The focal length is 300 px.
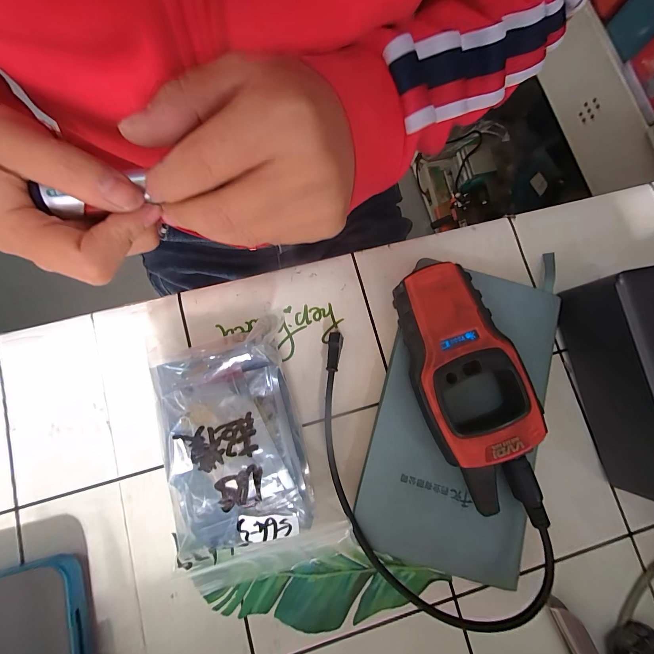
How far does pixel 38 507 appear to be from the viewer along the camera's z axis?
0.571 feet

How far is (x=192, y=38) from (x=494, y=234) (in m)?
0.210

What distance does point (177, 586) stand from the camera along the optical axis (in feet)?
0.562

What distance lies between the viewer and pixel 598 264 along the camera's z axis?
0.737 ft

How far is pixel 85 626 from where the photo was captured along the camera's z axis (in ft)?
0.524

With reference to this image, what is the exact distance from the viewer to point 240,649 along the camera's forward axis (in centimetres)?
16.8

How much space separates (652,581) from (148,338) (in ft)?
1.126

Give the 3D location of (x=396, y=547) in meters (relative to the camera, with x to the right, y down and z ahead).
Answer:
(0.039, 0.122, 0.169)

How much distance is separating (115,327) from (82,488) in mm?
95

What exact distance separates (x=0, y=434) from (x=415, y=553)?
9.85 inches

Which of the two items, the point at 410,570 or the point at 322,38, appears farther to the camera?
the point at 410,570

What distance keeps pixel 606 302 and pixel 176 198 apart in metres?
0.234

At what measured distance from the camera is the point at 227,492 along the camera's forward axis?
14.8cm

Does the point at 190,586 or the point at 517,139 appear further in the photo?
the point at 517,139

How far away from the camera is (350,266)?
0.693 feet

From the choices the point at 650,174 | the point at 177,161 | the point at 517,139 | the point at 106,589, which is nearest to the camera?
the point at 177,161

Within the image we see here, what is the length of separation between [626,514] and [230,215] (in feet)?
0.945

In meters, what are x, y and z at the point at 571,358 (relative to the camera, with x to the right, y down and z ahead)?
(0.166, 0.021, 0.206)

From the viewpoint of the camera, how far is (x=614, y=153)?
17.65 inches

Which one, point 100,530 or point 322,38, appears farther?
point 100,530

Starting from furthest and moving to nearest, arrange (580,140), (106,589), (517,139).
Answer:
(517,139) → (580,140) → (106,589)

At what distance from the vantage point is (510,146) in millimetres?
874

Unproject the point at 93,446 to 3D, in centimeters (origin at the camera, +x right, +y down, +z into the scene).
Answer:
(-14.1, 7.2, 18.3)
